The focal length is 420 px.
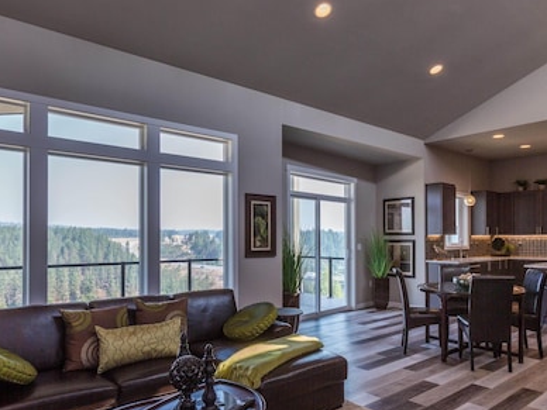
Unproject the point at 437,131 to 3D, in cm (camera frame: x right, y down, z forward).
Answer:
(315, -139, 780)

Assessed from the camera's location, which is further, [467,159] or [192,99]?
[467,159]

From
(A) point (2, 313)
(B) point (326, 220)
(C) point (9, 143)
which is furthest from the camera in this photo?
(B) point (326, 220)

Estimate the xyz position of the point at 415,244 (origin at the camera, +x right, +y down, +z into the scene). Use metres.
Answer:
(2.78, 0.78, 7.85)

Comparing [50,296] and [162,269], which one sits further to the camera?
[162,269]

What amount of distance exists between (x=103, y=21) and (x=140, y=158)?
129 cm

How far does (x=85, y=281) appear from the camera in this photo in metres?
4.27

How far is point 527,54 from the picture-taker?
608 cm

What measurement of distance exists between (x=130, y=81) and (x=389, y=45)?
3.07 m

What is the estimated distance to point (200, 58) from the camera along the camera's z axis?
15.9 feet

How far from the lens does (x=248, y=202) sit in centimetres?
538

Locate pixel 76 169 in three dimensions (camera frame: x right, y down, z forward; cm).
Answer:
(-190, -32, 432)

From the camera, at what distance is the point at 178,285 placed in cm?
489

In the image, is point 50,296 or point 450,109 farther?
point 450,109

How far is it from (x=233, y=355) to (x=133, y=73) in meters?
3.09

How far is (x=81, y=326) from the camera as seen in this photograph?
10.8 ft

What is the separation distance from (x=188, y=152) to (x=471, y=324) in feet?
12.1

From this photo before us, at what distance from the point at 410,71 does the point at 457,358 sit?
12.7ft

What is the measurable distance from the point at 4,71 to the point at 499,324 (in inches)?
204

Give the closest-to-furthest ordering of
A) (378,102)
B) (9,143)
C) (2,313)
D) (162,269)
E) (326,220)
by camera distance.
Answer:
(2,313)
(9,143)
(162,269)
(378,102)
(326,220)

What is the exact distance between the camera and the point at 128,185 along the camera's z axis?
4.67 metres

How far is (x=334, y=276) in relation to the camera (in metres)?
7.83

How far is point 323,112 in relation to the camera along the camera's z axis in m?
6.33
